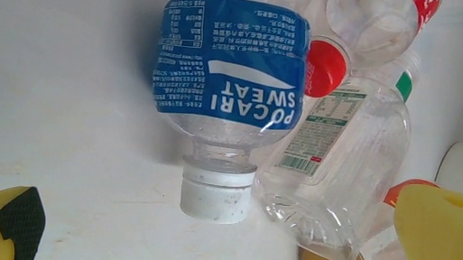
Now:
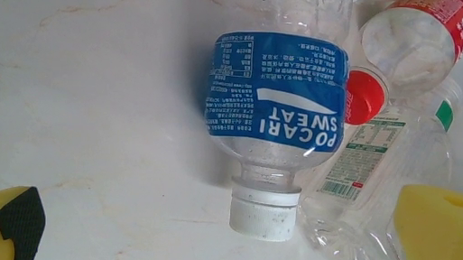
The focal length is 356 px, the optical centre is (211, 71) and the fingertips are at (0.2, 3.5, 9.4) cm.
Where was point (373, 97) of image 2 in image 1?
[334, 68]
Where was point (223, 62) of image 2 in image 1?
[171, 31]
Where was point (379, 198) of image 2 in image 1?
[337, 172]
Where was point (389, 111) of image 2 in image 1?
[350, 82]
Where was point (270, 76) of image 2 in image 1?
[223, 47]
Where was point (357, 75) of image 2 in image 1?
[319, 45]
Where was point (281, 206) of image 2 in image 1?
[234, 187]
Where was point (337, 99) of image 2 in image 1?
[296, 73]
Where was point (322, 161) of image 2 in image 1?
[279, 138]
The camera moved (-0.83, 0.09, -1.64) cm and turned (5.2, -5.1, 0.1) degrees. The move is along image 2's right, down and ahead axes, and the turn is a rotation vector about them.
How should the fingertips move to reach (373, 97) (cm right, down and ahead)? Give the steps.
Match in image 1: (334, 68)
Lens distortion: small
With the camera's turn undone = (334, 68) rotated by (-5.2, 5.1, -0.1) degrees = (371, 101)
Disparity in y = 101 - 97 = 4 px, too small to triangulate
Estimated depth ≈ 19.9 cm
Right of the camera = (x - centre x) × depth / focal length = (373 - 211) × 19.9 / 356 = 9.1 cm
Down from the camera = (y - centre y) × depth / focal length = (97 - 71) × 19.9 / 356 = 1.5 cm
Offset = (right, down, depth) - fingertips = (9.1, 1.5, 19.9) - (0.2, 3.5, 9.4) = (8.9, -2.0, 10.5) cm
If I closed now, would that point be between the fingertips? no
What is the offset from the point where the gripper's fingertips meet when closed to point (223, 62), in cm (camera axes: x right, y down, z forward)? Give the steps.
Match in image 1: (171, 31)
Lens distortion: small
With the camera's turn undone = (171, 31) rotated by (-5.2, 5.1, -0.1) degrees = (203, 64)
Disparity in x = 203 - 223 = -20 px
Pixels from centre = 203 - 211 = -8 px
Depth = (focal length × move right - pixels from centre × move ahead) / disparity = (356 × (-0.83) - (-8) × (-1.64)) / (-20) = (-295.48 - 13.12) / (-20) = -308.6 / (-20) = 15.4 cm
Right of the camera = (x - centre x) × depth / focal length = (223 - 211) × 15.4 / 356 = 0.5 cm
Down from the camera = (y - centre y) × depth / focal length = (62 - 71) × 15.4 / 356 = -0.4 cm
Offset = (right, down, depth) - fingertips = (0.5, -0.4, 15.4) - (0.2, 3.5, 9.4) = (0.3, -3.9, 6.0) cm
If I closed now, would that point be between the fingertips? no
